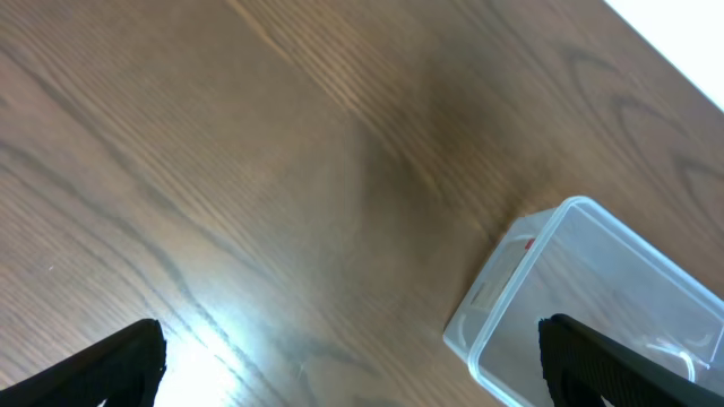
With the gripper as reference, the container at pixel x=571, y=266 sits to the right.
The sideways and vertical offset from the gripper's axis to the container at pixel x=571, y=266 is 9 inches right and 7 inches down.
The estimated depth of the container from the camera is 16 inches.
